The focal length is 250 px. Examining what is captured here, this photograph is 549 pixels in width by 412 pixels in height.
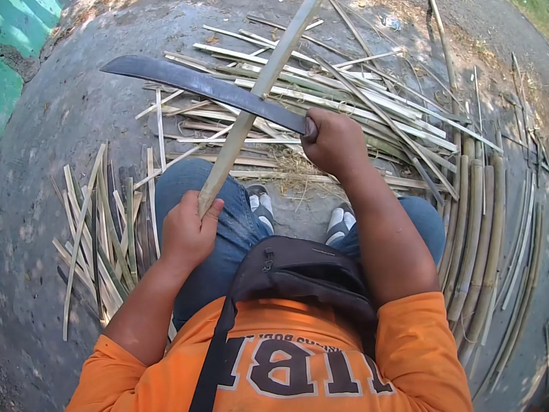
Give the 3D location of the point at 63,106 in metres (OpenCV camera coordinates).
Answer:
(-0.999, -0.480, 0.819)

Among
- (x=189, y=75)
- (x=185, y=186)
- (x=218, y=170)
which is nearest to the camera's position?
(x=189, y=75)

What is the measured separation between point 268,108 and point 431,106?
91.2 cm

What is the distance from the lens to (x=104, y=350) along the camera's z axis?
0.247 meters

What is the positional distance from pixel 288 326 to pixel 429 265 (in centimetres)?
21.2

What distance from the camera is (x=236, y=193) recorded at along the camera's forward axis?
17.57 inches

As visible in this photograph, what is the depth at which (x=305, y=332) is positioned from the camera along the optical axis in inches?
11.81

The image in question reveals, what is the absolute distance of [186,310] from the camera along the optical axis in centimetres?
40.2

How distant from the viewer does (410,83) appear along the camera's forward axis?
0.889 metres

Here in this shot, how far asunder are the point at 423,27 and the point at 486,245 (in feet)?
3.729

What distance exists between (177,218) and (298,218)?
1.683 feet

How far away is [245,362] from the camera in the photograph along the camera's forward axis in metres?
0.238

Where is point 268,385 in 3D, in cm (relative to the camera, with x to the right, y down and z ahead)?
(-0.1, 17.9, 20.6)

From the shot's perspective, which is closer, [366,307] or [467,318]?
[366,307]

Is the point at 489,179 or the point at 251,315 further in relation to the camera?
the point at 489,179

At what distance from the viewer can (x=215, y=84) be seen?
0.286m

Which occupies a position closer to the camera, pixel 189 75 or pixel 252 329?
pixel 189 75

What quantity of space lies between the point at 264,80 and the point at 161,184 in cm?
24.4

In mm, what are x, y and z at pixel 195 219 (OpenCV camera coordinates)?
(-112, 20, 347)

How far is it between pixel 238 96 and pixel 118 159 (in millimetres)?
712

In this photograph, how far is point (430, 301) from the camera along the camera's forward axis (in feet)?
0.910

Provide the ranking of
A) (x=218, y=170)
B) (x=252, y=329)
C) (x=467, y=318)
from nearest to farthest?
(x=252, y=329) < (x=218, y=170) < (x=467, y=318)

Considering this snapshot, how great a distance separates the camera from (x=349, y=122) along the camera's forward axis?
1.153 ft
